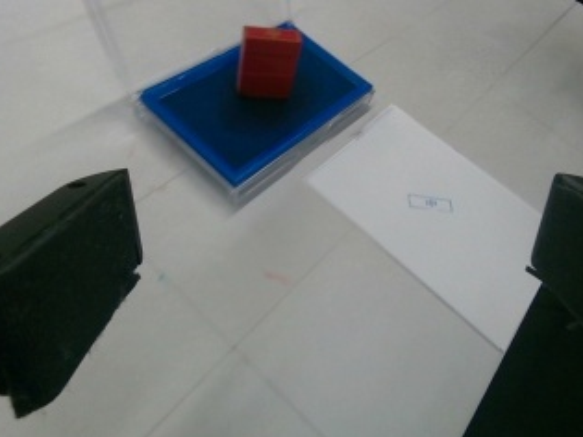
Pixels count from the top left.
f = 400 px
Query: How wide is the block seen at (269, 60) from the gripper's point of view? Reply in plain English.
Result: Close to 34 mm.
